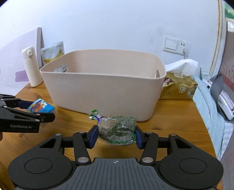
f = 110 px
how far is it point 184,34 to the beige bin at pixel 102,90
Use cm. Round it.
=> 61 cm.
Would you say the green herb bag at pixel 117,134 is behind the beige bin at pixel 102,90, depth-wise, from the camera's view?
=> Nope.
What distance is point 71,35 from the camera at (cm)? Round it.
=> 53 cm.
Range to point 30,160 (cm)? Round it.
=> 4 cm.
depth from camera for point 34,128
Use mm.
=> 125 mm.
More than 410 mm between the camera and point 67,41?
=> Yep.
